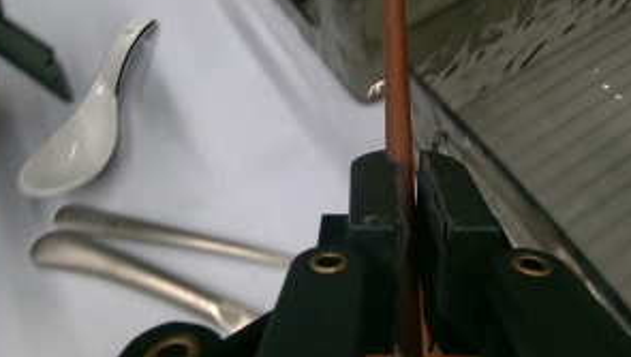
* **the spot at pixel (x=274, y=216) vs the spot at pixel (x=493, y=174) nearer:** the spot at pixel (x=493, y=174)
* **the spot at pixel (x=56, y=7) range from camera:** 335 millimetres
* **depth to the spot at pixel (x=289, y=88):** 265 millimetres
